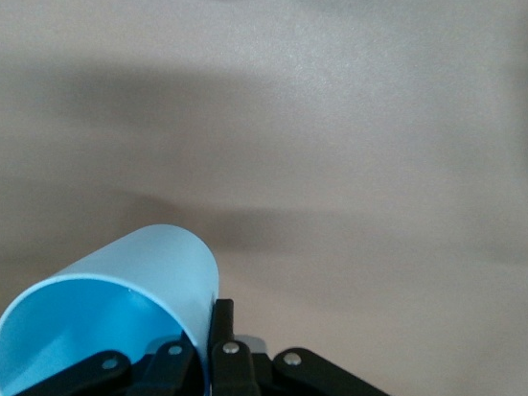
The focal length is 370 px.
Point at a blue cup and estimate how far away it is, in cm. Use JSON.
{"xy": [146, 288], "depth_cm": 12.7}
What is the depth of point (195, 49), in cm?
22.4
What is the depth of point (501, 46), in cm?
22.3
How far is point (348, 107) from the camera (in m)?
0.23
